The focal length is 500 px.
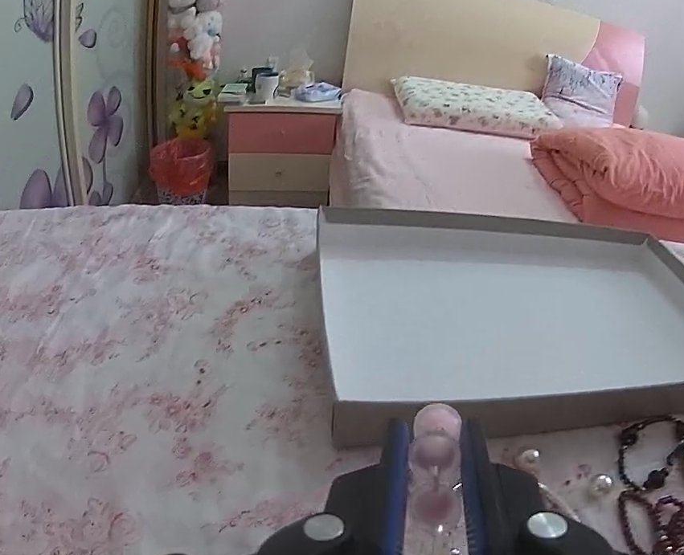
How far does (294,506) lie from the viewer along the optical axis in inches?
8.30

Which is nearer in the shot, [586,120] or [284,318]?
[284,318]

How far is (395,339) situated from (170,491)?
0.17m

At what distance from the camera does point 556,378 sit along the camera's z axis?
290mm

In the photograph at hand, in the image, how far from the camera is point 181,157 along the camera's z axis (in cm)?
188.5

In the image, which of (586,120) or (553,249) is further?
(586,120)

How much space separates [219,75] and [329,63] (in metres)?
0.51

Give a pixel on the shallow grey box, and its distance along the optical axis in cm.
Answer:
(349, 343), 30.9 cm

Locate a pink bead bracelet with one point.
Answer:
(435, 471)

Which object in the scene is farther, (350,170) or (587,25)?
(587,25)

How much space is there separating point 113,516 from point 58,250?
0.887 ft

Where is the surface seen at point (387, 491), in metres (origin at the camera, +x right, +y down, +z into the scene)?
(0.007, 0.038, 0.081)

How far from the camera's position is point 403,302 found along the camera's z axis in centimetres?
34.7

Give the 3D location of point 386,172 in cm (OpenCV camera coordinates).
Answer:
(12.0, -30.0, 138.2)

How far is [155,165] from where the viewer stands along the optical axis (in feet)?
6.12

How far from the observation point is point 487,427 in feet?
0.79

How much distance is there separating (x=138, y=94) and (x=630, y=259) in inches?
81.14

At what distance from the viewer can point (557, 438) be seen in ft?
0.82

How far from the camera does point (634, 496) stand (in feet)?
0.69
